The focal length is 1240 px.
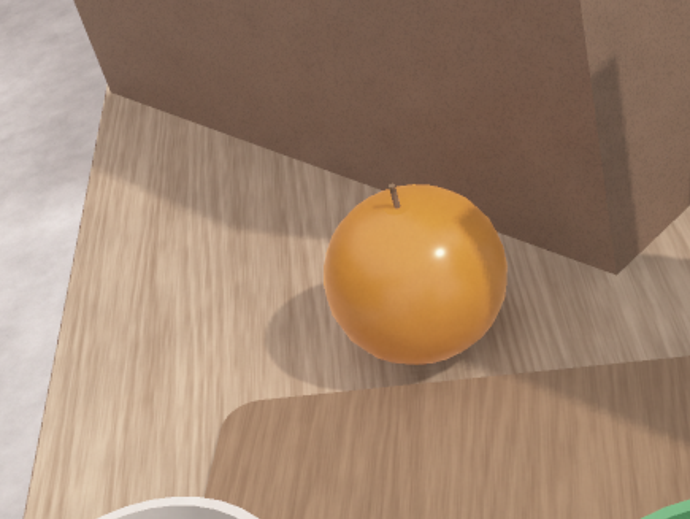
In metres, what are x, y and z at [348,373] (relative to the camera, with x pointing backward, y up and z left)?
(-0.515, -0.048, -0.001)

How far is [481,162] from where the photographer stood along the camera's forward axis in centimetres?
54.6

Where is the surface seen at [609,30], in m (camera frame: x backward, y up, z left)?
(-0.468, 0.085, -0.099)

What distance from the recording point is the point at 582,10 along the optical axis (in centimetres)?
45.2

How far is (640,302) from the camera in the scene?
507 mm

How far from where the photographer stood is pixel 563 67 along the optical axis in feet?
1.558

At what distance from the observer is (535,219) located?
54.2cm

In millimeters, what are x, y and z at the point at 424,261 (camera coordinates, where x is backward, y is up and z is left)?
(-465, -1, -30)

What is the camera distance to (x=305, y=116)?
628mm

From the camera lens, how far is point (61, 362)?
0.568 meters

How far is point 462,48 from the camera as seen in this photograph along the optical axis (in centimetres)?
51.1

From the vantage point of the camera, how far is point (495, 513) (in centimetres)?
43.5
